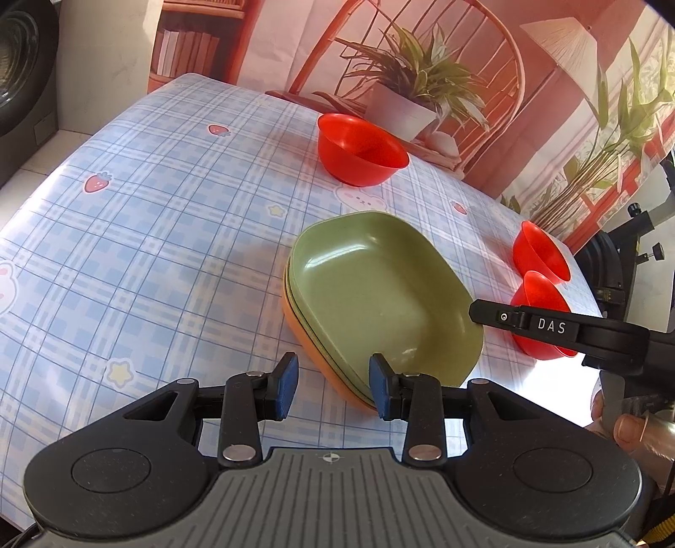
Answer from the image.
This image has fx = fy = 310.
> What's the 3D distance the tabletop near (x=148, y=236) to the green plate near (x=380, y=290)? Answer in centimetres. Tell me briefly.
18.2 centimetres or so.
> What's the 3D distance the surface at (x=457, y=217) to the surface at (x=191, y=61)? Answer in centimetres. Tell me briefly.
About 56.5 centimetres.
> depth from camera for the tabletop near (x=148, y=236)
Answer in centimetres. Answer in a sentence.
The depth is 21.1 centimetres.
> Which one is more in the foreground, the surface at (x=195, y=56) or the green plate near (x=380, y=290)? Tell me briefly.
Should be the green plate near (x=380, y=290).
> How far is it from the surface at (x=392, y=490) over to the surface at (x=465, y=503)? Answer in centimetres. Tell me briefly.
Best guess: 1.5 centimetres.
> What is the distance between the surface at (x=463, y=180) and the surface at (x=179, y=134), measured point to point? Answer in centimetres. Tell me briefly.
Roughly 61.8 centimetres in a straight line.
